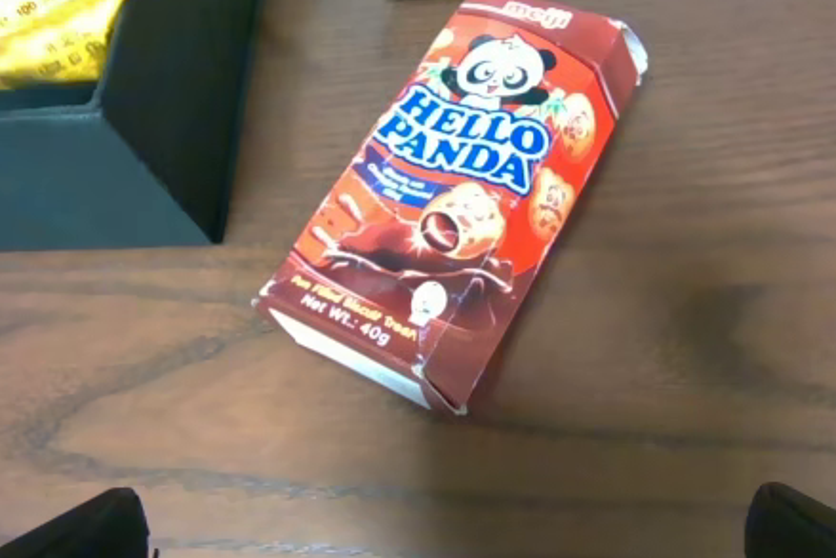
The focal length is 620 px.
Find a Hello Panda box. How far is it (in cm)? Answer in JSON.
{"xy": [393, 292], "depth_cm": 17.8}
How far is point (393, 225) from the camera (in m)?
0.187
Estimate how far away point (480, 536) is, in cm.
19.1
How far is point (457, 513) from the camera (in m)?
0.194
